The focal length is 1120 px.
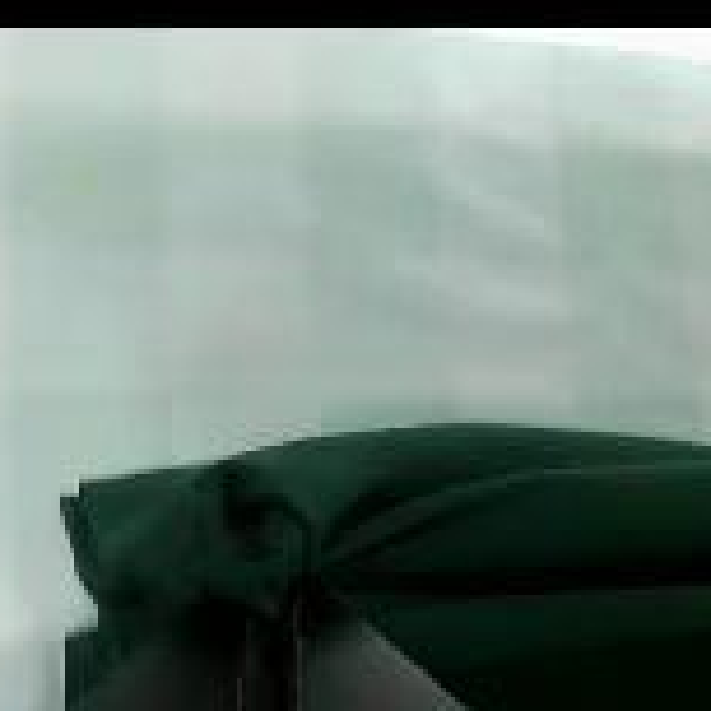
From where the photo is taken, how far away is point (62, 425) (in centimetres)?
26.6

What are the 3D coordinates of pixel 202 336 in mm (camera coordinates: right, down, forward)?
(-39, -5, 284)

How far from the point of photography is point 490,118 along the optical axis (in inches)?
12.89

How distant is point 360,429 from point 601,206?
103mm

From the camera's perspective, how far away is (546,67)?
338mm

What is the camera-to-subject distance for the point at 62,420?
266mm

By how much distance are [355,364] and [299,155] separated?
0.059 meters

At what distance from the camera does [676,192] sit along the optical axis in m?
0.343

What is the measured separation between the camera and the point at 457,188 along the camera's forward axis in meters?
0.319

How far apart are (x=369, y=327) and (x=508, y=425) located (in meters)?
0.047

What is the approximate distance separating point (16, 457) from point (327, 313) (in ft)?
0.292

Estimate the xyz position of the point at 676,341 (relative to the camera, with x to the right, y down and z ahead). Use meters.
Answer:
(0.093, -0.004, 0.331)

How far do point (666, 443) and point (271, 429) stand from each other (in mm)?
115

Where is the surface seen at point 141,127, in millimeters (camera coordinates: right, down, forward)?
(-56, -59, 292)

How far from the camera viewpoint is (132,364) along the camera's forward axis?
0.276 meters

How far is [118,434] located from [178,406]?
17mm

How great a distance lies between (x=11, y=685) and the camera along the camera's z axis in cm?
24.9

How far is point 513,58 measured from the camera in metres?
0.335
